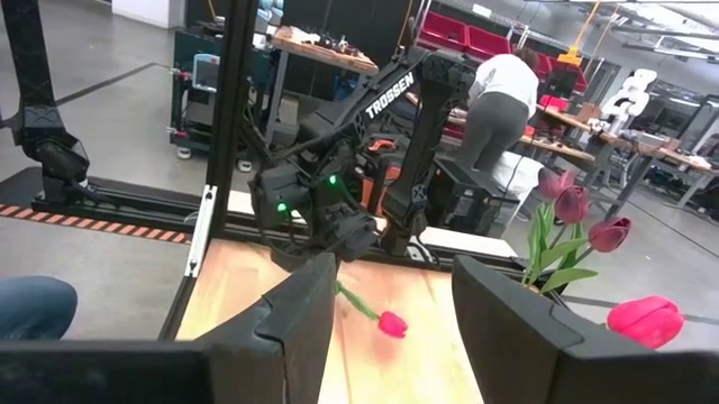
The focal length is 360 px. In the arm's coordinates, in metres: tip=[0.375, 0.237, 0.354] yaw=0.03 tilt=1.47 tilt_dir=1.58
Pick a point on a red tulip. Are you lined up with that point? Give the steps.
Red tulip: pixel (645, 319)
Spot straight below the gripper: below the image
Gap right in the image ≈ 0.215 m
Gap up in the image ≈ 0.106 m
Image right, in the arm's axes = (cos(yaw), sin(yaw)) = (cos(0.03), sin(0.03)) = (1.000, 0.030)
Image up, in the arm's axes = (-sin(yaw), cos(yaw)) = (-0.030, 1.000)
Move = gap right × image right + gap up × image up = 0.215 × (1.000, 0.030) + 0.106 × (-0.030, 1.000) = (0.212, 0.112) m
Goal = tip + move = (0.375, 0.237) + (0.212, 0.112) = (0.587, 0.349) m
Distance to move = √(0.212² + 0.112²) = 0.240 m
Lined up (within 0.02 m)? 0.240 ≥ 0.02, so no
